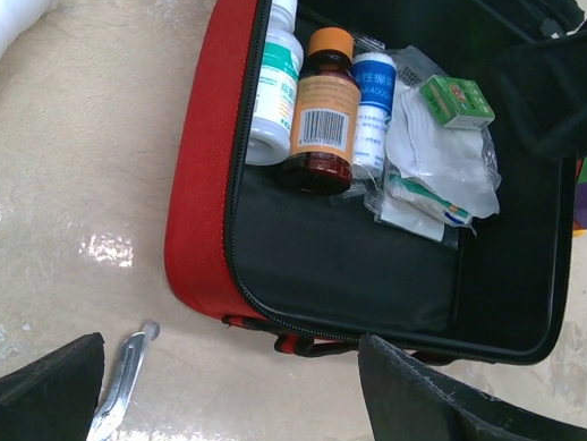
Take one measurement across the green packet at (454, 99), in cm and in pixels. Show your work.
Actual span ≈ 4.4 cm
Edges: (441, 76), (472, 128)
Span in pixels = √((472 − 441)² + (128 − 76)²) = 61 px
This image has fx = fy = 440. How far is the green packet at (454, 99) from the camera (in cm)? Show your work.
Depth = focal length × actual span ÷ span in pixels = 440 × 4.4 ÷ 61 = 31.7 cm
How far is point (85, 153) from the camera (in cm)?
23.8
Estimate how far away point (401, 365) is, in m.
0.111
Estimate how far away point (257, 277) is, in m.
0.278
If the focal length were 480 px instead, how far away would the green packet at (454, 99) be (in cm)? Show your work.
Depth = focal length × actual span ÷ span in pixels = 480 × 4.4 ÷ 61 = 34.6 cm
